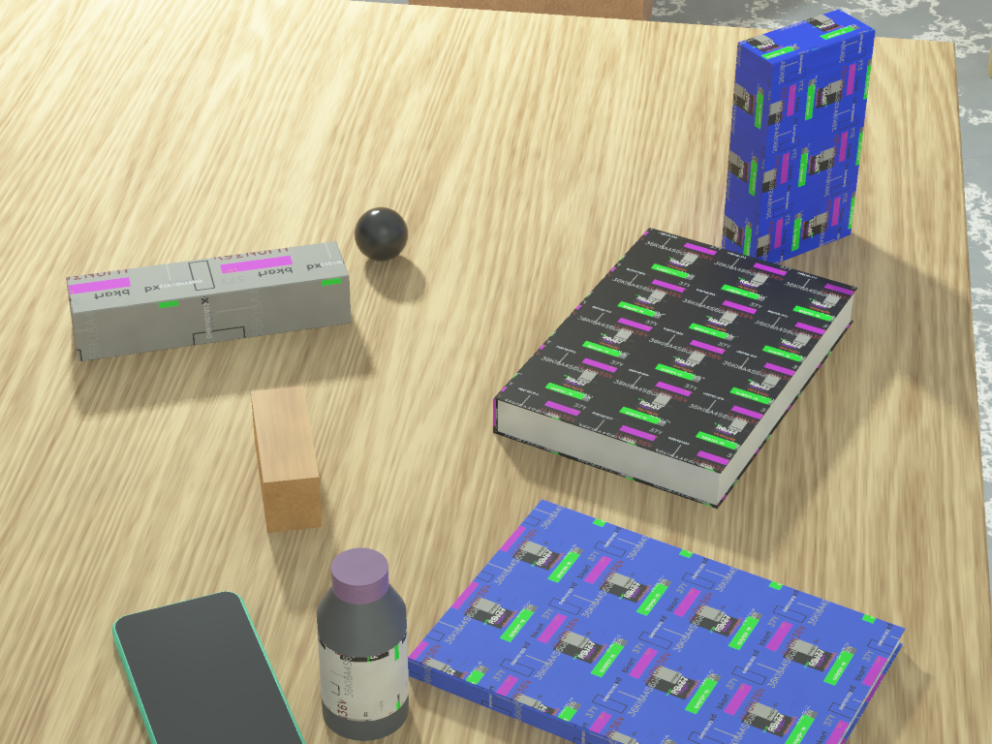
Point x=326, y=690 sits 1.17 m from the camera.
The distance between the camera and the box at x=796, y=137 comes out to 1.51 m.
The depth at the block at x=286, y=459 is 1.32 m.
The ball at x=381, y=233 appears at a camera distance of 1.54 m.
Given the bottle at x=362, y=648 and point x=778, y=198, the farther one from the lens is point x=778, y=198.
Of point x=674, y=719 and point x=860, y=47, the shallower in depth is point x=674, y=719.
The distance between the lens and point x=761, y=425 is 1.38 m.
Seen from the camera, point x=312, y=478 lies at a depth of 1.30 m.
